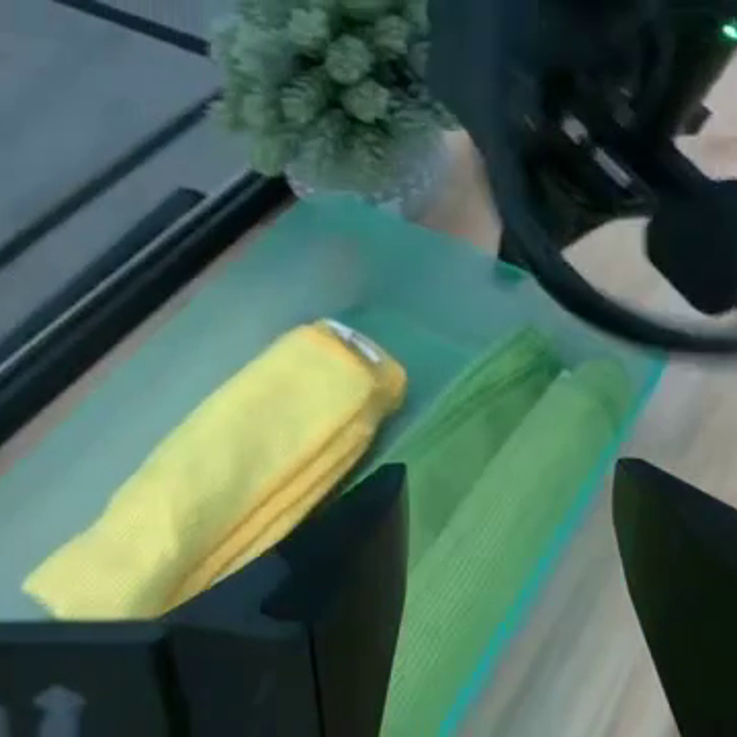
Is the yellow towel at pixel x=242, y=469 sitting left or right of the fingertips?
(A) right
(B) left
B
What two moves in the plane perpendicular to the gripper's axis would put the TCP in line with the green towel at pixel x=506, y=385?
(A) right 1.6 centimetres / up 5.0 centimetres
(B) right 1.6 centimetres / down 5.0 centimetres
B
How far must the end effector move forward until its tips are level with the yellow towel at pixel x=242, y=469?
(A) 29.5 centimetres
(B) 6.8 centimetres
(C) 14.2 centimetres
C
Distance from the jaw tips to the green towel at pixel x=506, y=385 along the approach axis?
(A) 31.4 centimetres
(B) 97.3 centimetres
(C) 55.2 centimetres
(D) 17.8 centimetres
D
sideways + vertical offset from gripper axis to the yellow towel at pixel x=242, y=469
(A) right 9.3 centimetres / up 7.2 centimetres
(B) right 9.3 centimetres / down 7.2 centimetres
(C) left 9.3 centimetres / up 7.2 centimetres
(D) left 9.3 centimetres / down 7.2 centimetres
D
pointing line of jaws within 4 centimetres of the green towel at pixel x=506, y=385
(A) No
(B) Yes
A
